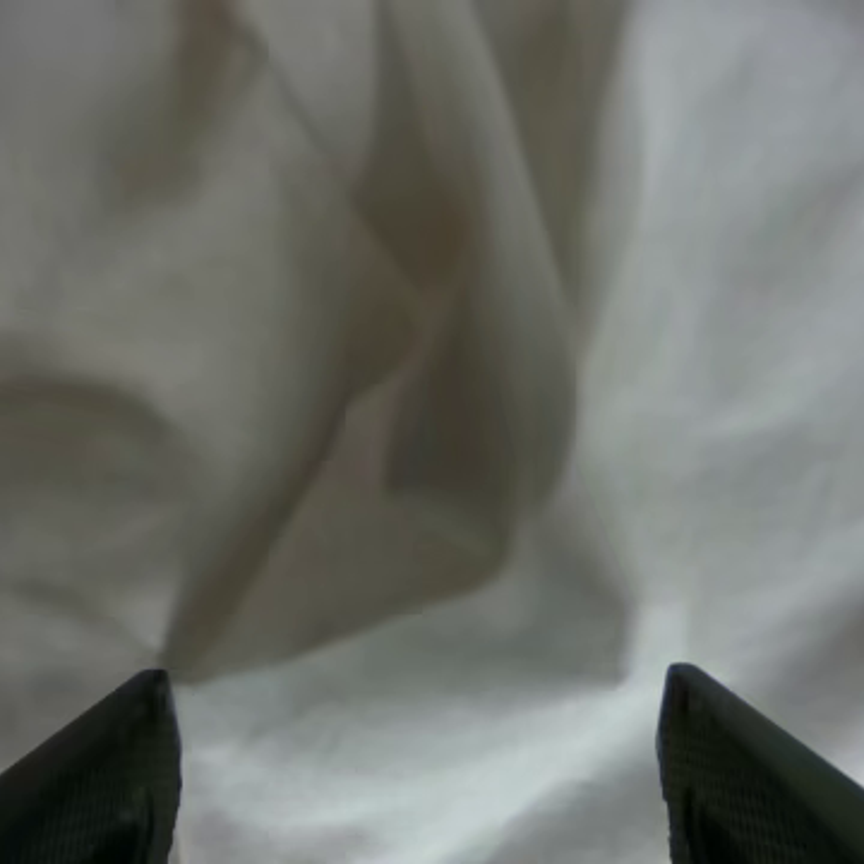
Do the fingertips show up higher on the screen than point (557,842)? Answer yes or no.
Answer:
Yes.
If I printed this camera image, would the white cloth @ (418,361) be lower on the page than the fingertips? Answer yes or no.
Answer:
No.
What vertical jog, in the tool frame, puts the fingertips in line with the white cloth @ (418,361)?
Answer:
Up by 1.5in.
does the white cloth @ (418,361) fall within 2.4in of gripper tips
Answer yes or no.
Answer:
Yes.
